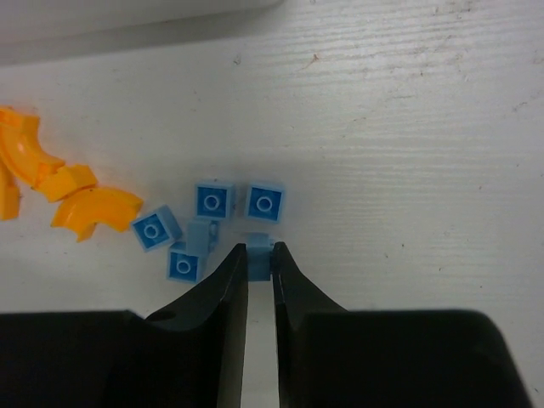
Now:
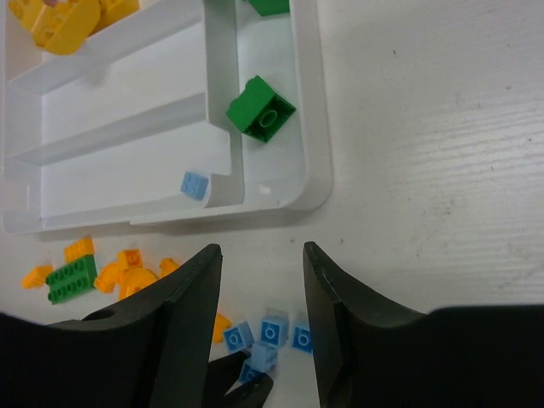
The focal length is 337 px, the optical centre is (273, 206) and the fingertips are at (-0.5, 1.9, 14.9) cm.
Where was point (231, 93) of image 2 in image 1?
out of view
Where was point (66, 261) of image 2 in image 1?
out of view
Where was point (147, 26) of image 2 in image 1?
out of view
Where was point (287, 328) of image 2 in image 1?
[235, 192]
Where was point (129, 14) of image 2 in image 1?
out of view
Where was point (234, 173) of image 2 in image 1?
out of view
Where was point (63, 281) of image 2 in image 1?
out of view
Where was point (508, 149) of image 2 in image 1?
out of view
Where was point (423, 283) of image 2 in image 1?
[425, 112]
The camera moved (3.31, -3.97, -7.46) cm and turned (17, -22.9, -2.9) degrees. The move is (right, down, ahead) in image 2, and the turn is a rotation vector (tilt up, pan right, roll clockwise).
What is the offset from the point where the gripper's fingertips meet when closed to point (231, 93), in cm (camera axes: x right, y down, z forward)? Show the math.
In image 1: out of view, so can't triangulate
Depth by eye ~ 23.4 cm
Right of the camera = (x - centre x) * depth / focal length = (231 - 273) * 23.4 / 337 = -2.9 cm
Down from the camera = (y - centre y) * depth / focal length = (93 - 206) * 23.4 / 337 = -7.8 cm
From the fingertips = (right, down, depth) - fingertips = (-2.9, -7.8, 23.4) - (-0.5, 1.9, 14.9) = (-2.4, -9.7, 8.5) cm
Between the fingers? no
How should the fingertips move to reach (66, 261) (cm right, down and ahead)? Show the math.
In image 1: out of view, so can't triangulate
Depth by eye ~ 32.0 cm
Right of the camera ~ -19.9 cm
Down from the camera ~ 5.3 cm
From the fingertips = (right, down, depth) - fingertips = (-19.9, 5.3, 32.0) - (-0.5, 1.9, 14.9) = (-19.4, 3.4, 17.1) cm
Between the fingers? no
